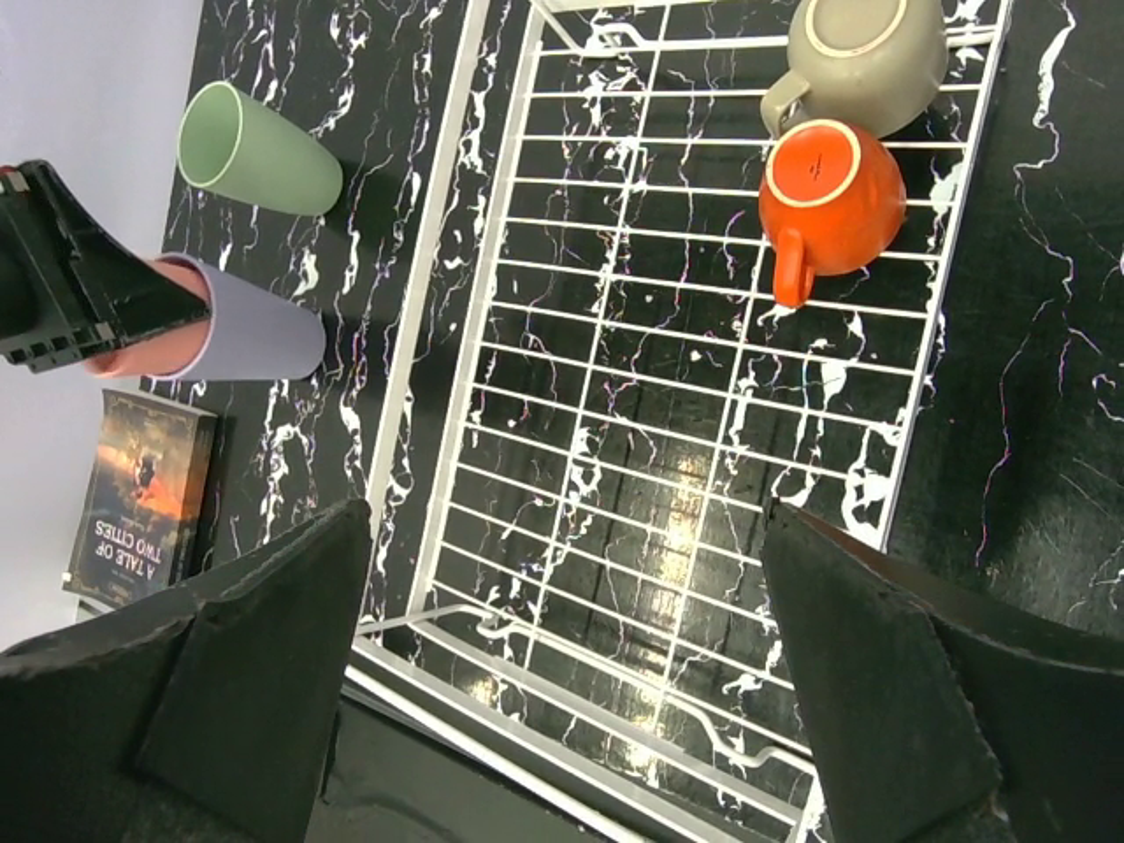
Wider than 0.04m? I mean the pale green cup at pixel (243, 153). Yes or no?
yes
How far off is the book at pixel (137, 525) from whoever took this picture in meters? A rough figure will do.
0.66
How far does the camera sit from the pale green cup at pixel (243, 153) in meters? A rough figure will do.
0.48
